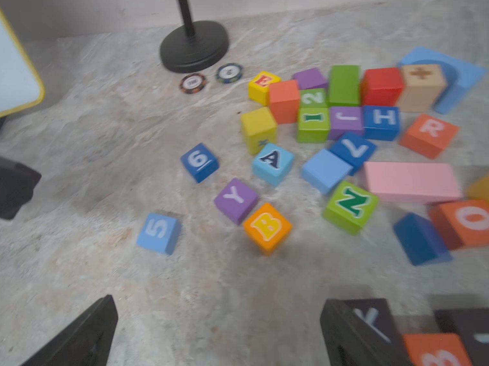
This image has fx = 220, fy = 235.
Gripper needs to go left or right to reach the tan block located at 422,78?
right
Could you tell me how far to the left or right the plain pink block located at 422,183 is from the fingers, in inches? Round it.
6 inches to the right
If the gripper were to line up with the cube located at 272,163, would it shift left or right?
right
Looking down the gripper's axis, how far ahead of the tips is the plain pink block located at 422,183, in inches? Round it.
4 inches
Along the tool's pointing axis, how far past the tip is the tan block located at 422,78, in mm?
163 millimeters
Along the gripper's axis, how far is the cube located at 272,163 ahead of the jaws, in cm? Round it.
13 centimeters
